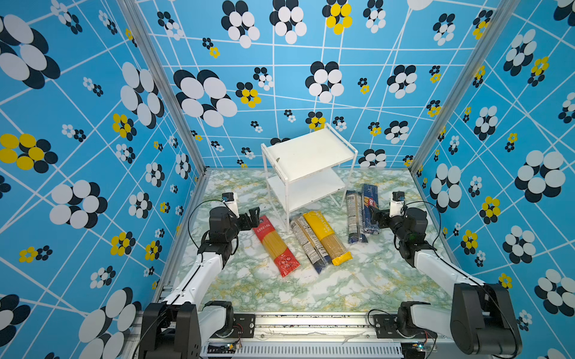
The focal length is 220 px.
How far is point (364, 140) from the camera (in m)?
1.131
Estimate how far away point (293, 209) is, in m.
0.869
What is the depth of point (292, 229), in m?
0.971
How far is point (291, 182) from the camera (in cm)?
73.2
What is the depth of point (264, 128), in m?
1.077
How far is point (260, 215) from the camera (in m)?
1.035
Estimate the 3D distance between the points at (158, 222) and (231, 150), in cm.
48.6
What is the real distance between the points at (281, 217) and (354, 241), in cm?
34.5
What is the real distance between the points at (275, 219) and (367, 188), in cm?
47.7
